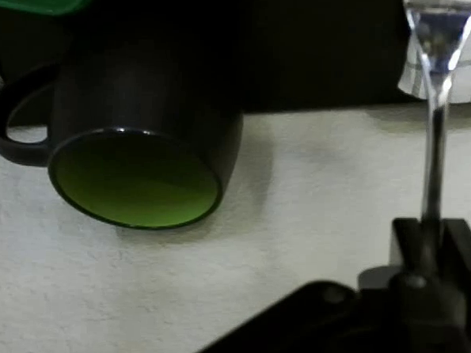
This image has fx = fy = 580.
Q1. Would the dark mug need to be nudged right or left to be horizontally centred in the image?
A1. right

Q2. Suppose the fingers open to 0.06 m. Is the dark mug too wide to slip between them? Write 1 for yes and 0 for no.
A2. 1

